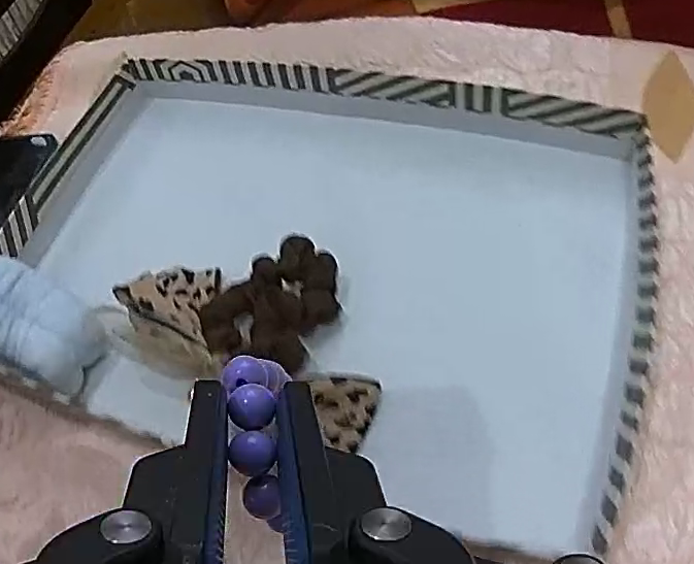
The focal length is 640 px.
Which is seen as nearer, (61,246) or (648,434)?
(648,434)

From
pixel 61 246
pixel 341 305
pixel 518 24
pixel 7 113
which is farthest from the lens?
pixel 7 113

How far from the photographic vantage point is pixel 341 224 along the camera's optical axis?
0.332 meters

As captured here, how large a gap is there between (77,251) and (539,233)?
25.6 centimetres

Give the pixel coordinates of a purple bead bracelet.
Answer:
(253, 411)

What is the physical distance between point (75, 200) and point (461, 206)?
0.750 feet

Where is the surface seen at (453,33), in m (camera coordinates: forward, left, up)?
(0.367, -0.069, 0.150)

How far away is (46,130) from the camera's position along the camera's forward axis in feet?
1.354

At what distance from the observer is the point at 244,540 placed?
250 mm

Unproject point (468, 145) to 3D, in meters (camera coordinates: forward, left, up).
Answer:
(0.350, -0.070, 0.075)

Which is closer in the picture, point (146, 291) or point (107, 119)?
point (146, 291)

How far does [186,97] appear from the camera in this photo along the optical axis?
402mm

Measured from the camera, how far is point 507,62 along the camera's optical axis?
35.9 centimetres

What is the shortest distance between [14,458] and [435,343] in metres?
0.213

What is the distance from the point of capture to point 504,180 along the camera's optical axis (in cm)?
33.3

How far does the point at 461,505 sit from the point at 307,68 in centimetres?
24.9

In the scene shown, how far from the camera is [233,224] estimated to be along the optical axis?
341 millimetres

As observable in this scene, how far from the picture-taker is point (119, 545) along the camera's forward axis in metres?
0.071
